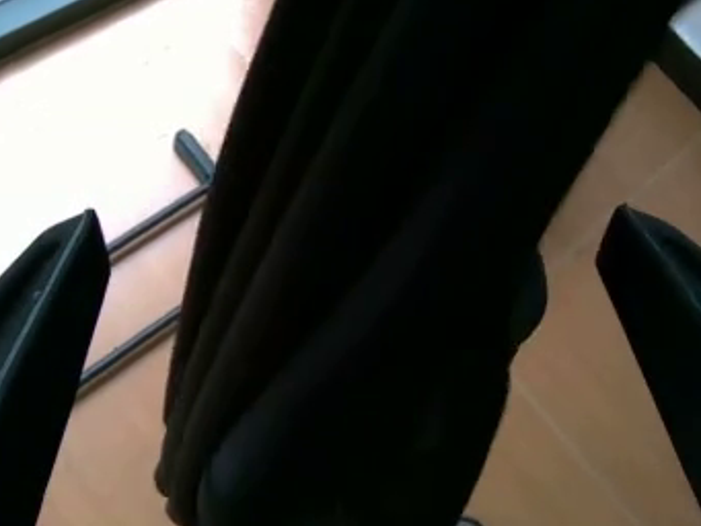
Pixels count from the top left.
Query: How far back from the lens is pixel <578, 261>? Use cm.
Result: Roughly 132cm.
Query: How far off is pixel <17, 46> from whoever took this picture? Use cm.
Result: Roughly 119cm from the viewpoint.
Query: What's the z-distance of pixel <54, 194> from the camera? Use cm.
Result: Around 113cm.
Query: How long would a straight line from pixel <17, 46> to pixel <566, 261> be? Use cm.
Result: I get 110cm.
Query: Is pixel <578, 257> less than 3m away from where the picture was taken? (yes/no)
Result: yes
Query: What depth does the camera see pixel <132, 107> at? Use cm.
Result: 122cm, roughly.
